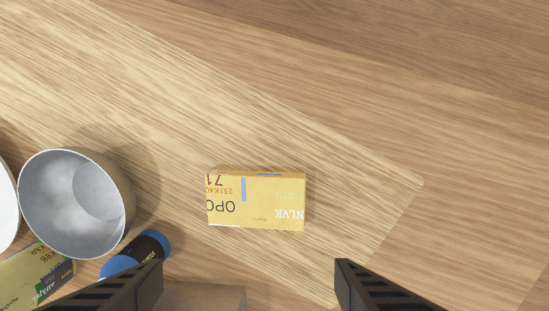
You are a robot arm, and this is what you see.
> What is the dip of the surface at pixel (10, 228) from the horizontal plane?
29 deg
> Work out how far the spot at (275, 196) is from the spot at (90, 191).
24.4 centimeters
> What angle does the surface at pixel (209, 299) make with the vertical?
0 deg
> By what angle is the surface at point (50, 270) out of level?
90 deg
